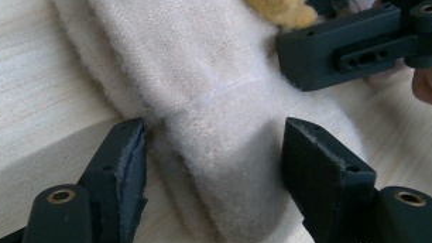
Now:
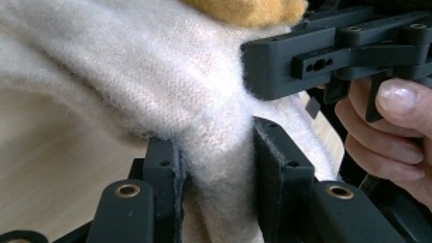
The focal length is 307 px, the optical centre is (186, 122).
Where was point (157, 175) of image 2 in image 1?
on the gripper
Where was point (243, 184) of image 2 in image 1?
moved
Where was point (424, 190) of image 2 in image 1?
out of view
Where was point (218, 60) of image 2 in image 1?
moved
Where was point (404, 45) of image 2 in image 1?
moved
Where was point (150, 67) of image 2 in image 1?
moved
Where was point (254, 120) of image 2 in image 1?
moved
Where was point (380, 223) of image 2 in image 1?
on the gripper
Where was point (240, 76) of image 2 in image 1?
moved
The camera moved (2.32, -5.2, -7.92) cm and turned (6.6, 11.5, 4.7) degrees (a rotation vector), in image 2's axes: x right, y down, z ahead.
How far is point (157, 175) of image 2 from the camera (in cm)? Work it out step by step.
In image 1: it moves with the camera, so can't triangulate
Estimated depth: about 7.4 cm
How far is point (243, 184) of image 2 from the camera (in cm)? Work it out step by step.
In image 1: it moved, so can't triangulate
Estimated depth: about 8.9 cm
